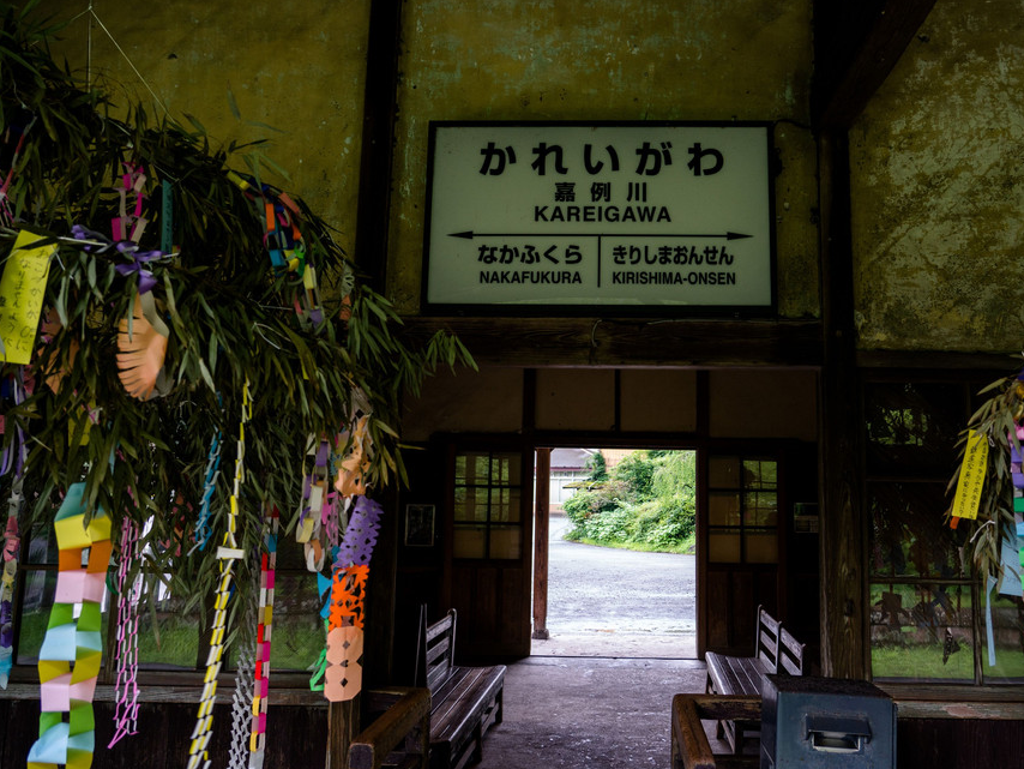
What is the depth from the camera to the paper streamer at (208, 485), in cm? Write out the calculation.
Opposite edges: (219, 430), (194, 550)
True size parallel to the image plane ≈ 28.1 cm
Apparent size = sqrt((219 - 194)^2 + (550 - 430)^2) = 123 px
Focal length ≈ 740 px
Distance from the camera = focal length * true size / apparent size = 740 * 28.1 / 123 = 169.1 cm
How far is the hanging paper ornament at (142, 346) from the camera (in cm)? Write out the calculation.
Opposite edges: (146, 291), (138, 399)
True size parallel to the image plane ≈ 19.9 cm
Apparent size = sqrt((146 - 138)^2 + (399 - 291)^2) = 108 px
Distance from the camera = focal length * true size / apparent size = 740 * 19.9 / 108 = 136.4 cm
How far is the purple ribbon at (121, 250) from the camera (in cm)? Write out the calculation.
Opposite edges: (71, 229), (161, 259)
True size parallel to the image plane ≈ 17.5 cm
Apparent size = sqrt((161 - 71)^2 + (259 - 229)^2) = 95 px
Distance from the camera = focal length * true size / apparent size = 740 * 17.5 / 95 = 136.3 cm
